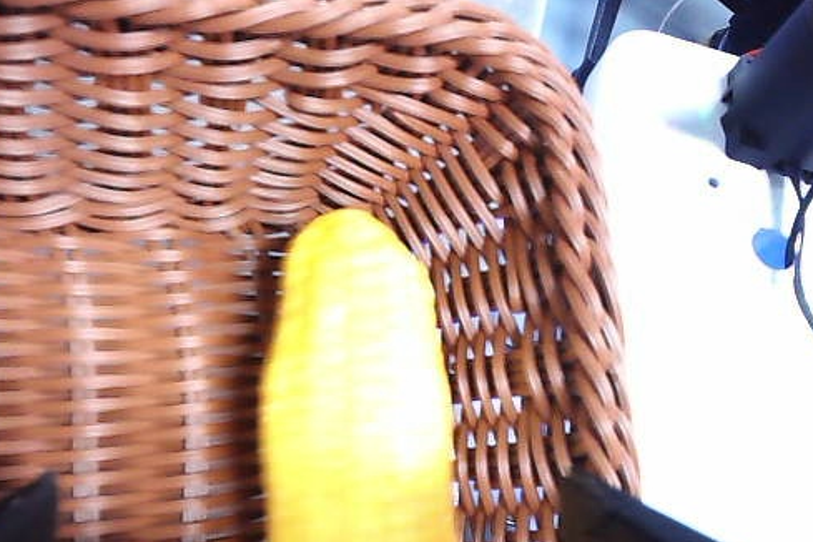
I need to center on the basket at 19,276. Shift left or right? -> Left.
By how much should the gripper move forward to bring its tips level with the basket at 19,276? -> Approx. 81 mm.
